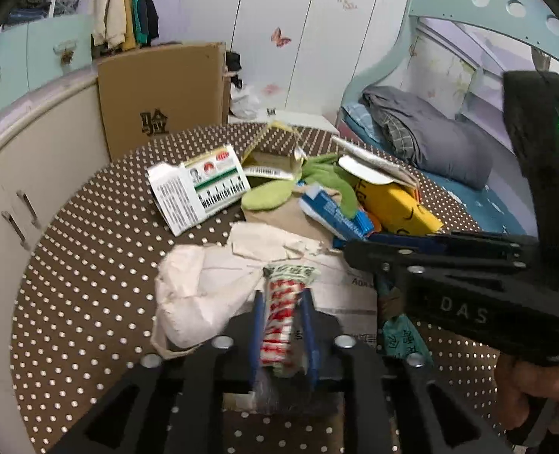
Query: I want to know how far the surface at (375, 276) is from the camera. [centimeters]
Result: 15.1 cm.
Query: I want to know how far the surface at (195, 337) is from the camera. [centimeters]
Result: 9.5 cm.
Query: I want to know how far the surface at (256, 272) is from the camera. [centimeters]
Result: 13.9 cm.
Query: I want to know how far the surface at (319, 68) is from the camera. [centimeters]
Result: 122.1 cm.
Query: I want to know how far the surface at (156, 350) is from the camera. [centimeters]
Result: 10.8 cm.
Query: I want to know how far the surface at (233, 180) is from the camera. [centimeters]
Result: 19.1 cm.
